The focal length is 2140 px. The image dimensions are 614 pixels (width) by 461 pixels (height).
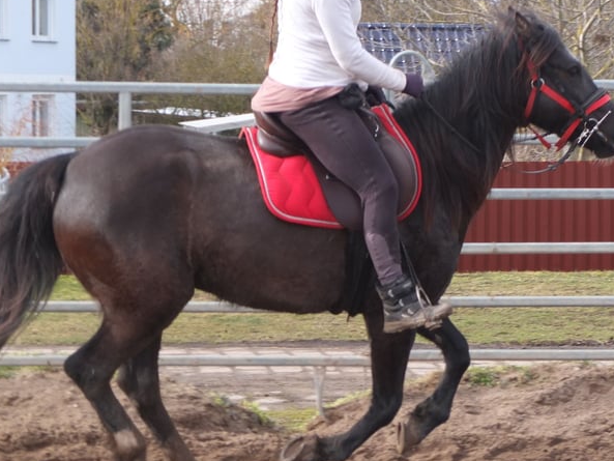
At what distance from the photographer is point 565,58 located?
34.7 ft

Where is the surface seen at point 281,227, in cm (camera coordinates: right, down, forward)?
(-12, -1, 997)

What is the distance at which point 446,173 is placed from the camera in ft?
34.4

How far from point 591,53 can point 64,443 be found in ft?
78.6

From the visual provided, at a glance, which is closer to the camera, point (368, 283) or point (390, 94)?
point (368, 283)

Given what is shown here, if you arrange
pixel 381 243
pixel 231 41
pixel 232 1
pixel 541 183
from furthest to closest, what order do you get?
pixel 232 1 → pixel 231 41 → pixel 541 183 → pixel 381 243

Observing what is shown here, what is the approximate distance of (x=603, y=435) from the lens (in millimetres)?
12327

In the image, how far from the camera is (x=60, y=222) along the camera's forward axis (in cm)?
986

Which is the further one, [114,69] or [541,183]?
[114,69]

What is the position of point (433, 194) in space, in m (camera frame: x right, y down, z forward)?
(0.61, -0.17, 10.30)

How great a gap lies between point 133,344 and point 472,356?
454 cm

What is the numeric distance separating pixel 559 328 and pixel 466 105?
919cm

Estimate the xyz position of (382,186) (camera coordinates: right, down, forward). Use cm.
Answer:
(35, -20, 977)

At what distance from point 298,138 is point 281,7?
62 centimetres

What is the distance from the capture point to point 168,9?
76861mm

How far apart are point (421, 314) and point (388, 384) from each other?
0.74 meters

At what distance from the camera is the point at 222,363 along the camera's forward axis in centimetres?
1394

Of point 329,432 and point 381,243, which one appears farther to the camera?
point 329,432

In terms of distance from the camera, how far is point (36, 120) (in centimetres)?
1865

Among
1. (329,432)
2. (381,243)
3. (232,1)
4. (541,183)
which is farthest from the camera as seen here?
(232,1)

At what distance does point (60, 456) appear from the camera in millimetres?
11325

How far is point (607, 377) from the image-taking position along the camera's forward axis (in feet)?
46.2

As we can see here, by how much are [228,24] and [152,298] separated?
60.4m
